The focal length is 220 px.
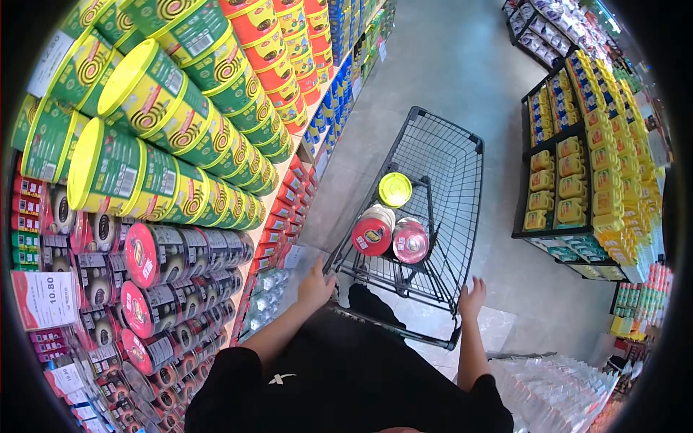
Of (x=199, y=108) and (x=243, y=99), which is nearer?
(x=199, y=108)

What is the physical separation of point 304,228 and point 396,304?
0.82 meters

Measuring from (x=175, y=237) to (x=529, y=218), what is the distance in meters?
1.94

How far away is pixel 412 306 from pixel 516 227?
1.04 m

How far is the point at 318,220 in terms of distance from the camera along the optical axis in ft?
5.01

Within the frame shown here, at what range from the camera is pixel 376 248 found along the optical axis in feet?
2.47

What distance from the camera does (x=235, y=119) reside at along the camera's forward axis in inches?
18.37

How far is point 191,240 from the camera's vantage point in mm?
438

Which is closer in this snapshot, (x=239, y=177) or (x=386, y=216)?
(x=239, y=177)

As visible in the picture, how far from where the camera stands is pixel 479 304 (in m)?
0.48

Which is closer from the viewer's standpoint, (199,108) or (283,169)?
(199,108)

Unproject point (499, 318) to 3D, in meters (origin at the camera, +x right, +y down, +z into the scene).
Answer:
(1.257, 0.805, 1.278)

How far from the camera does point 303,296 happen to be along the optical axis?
522mm

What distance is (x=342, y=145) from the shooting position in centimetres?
152.7

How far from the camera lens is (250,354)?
1.136 feet

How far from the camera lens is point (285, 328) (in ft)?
1.41

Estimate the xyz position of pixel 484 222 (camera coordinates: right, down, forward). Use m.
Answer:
(1.134, 0.042, 1.486)

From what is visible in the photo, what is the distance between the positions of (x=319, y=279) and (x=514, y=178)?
5.925 ft

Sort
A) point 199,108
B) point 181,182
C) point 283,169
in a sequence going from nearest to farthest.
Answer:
point 199,108, point 181,182, point 283,169

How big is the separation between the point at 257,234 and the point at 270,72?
567 millimetres

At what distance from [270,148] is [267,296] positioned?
0.73 meters

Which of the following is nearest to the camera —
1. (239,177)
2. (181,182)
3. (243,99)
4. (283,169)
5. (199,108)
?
(199,108)

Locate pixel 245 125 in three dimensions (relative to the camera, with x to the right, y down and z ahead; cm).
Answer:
(-25.4, -24.4, 51.7)
